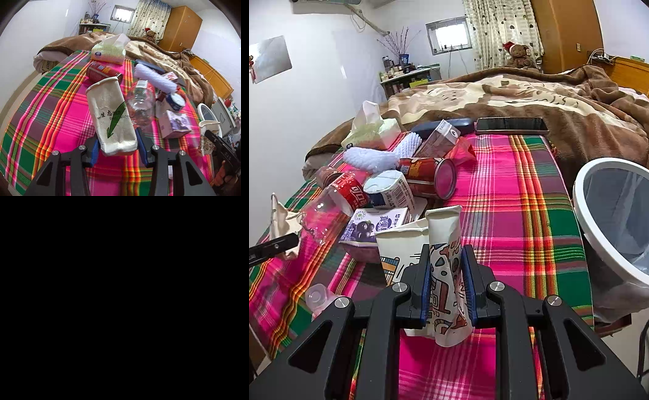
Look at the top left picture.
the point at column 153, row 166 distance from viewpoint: 6.2 cm.
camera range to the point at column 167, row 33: 155.9 cm.
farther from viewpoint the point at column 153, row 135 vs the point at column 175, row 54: The point at column 175, row 54.
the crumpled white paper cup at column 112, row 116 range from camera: 9.5 cm.
